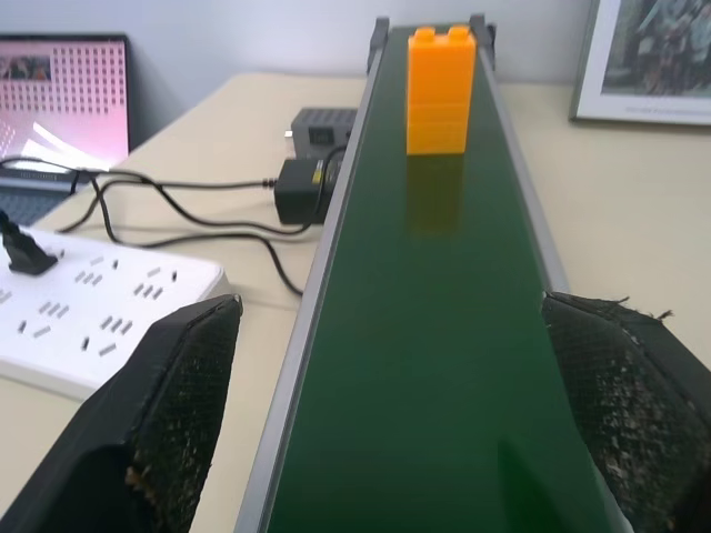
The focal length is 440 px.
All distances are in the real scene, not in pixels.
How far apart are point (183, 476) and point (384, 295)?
0.359ft

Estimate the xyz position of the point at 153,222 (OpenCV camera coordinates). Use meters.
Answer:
(-0.162, -0.037, 0.350)

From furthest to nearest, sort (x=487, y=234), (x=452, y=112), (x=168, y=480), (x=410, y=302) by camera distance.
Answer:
1. (x=452, y=112)
2. (x=487, y=234)
3. (x=410, y=302)
4. (x=168, y=480)

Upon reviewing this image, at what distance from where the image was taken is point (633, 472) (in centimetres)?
6.9

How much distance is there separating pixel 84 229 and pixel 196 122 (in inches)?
8.91

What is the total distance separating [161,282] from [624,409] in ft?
0.794

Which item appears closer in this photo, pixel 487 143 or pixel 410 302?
pixel 410 302

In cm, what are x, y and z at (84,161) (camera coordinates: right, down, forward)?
(-48.1, -19.0, 77.0)

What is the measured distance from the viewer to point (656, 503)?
6.4cm

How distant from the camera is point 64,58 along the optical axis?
2.351ft

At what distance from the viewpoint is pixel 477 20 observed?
0.475 meters

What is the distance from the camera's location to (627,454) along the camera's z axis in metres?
0.071

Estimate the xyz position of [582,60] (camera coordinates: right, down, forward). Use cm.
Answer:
(21.9, -20.1, 41.7)

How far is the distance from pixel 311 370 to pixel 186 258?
0.158 m

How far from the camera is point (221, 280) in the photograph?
25.8 cm

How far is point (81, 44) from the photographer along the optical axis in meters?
0.705

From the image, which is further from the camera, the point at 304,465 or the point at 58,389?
the point at 58,389

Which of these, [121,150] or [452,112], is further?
[121,150]

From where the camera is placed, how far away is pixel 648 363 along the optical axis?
66 millimetres

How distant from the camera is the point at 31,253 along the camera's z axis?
0.865ft

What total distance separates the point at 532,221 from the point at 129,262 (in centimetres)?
23.4

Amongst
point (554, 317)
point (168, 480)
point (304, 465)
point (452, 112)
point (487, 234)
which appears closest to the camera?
point (168, 480)
